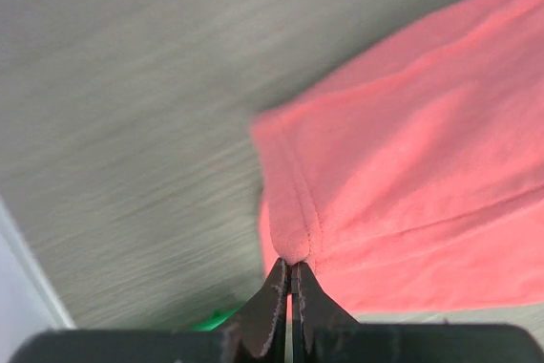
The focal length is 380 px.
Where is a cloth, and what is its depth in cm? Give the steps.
Position in the image: (443, 169)
Edges: (428, 15), (428, 310)
Size in the image = 310 - 15 = 295 px
Physical size ≈ 29.4 cm
Depth = focal length · physical size / size in the image = 380 · 29.4 / 295 = 37.9 cm
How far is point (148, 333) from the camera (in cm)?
3.4
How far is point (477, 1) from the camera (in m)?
0.34
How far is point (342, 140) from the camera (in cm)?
35.4
